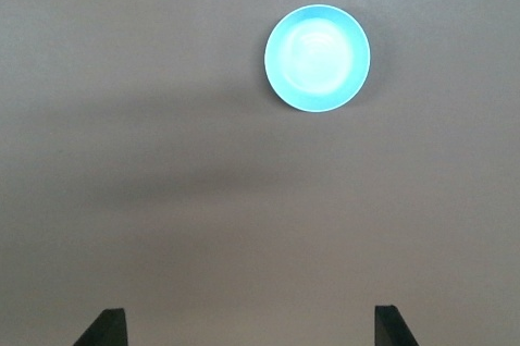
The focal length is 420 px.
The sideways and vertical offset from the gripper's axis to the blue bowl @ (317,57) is 6 cm right and 14 cm up.
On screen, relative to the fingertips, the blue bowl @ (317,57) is higher.
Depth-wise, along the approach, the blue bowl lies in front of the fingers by 37 cm.
